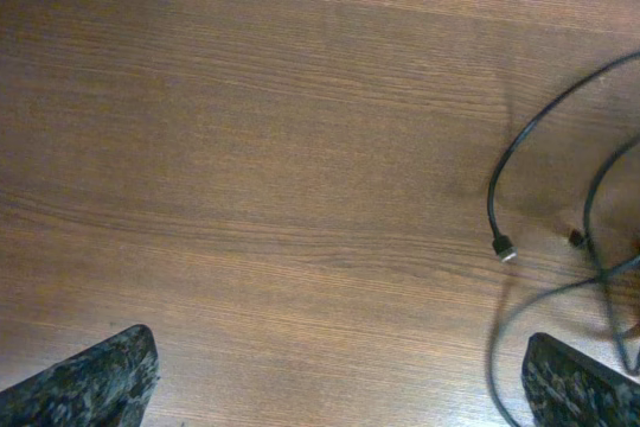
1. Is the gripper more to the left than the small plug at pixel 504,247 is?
yep
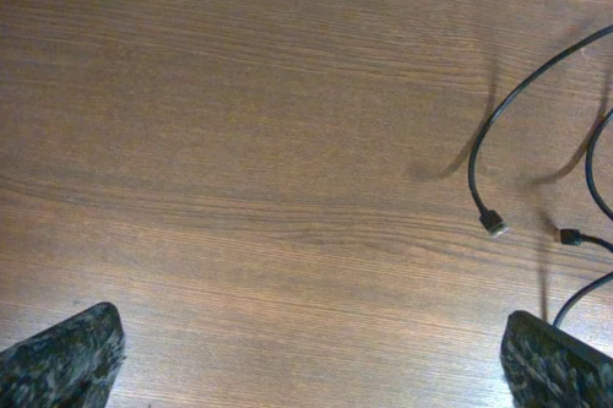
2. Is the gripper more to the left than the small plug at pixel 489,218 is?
yep
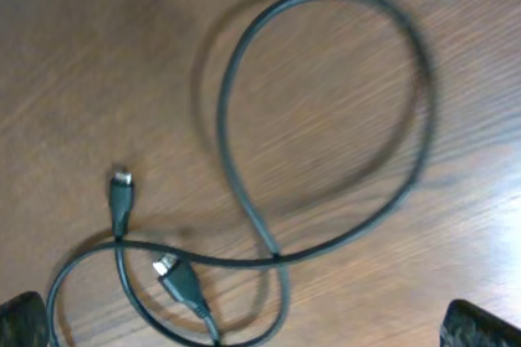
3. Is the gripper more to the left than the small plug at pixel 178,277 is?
nope
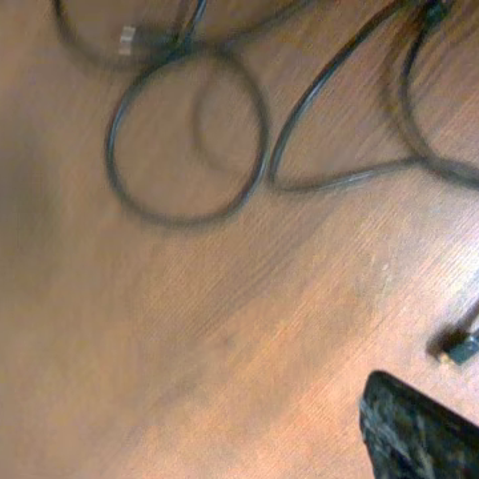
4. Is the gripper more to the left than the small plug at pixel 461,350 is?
yep
